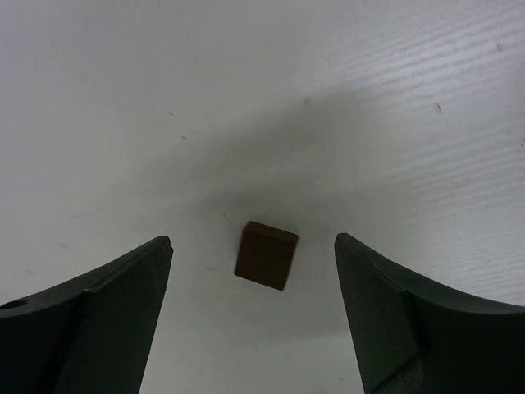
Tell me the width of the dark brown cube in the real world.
2.9 cm
